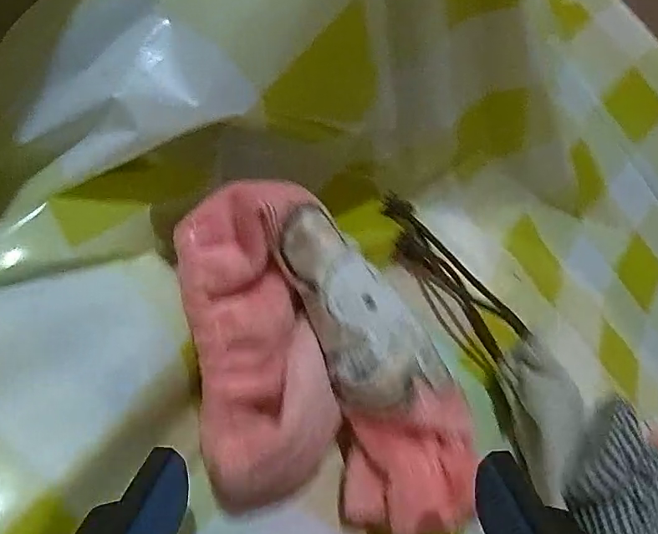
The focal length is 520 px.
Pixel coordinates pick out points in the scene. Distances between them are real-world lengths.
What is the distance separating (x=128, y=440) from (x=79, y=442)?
0.054 ft

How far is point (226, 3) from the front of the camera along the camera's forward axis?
132mm

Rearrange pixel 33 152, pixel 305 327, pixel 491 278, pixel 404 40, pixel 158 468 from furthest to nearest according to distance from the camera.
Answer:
1. pixel 491 278
2. pixel 404 40
3. pixel 305 327
4. pixel 33 152
5. pixel 158 468

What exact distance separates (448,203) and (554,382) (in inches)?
5.08

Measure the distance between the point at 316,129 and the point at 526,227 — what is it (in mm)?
216

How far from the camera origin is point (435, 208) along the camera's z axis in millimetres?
296

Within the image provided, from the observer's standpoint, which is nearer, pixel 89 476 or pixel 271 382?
pixel 89 476

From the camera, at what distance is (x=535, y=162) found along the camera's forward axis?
0.326m

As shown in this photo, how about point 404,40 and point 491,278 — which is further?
point 491,278

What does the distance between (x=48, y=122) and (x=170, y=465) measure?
0.100 meters

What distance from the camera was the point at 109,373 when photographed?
12.9cm

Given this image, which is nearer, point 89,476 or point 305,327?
point 89,476

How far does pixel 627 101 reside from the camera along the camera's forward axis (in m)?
0.395

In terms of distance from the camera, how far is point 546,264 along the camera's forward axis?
0.344m

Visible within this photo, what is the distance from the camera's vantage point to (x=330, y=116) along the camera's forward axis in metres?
0.188

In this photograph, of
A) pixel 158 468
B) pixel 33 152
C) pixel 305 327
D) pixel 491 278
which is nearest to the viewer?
pixel 158 468

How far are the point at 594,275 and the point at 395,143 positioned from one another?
22.8 centimetres

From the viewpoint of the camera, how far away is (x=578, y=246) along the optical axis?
373 millimetres

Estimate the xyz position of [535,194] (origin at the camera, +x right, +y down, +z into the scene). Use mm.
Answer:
(147, -54, 347)

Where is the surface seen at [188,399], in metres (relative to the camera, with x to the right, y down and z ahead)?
(-0.044, 0.041, 0.154)

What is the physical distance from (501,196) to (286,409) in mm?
241

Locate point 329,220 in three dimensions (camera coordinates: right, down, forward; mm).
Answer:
(0, -15, 164)

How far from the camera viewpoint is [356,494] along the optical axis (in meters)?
0.161
